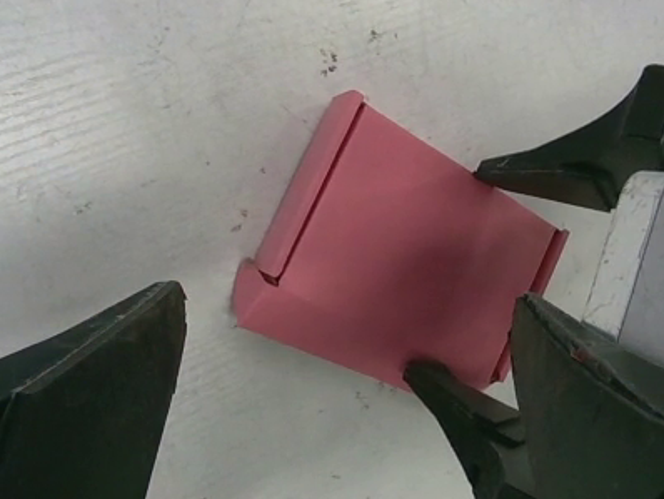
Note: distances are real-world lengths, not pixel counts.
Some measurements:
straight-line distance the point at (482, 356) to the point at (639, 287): 0.208 m
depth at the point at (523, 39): 0.328 m
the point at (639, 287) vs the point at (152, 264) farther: The point at (152, 264)
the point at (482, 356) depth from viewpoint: 0.309 m
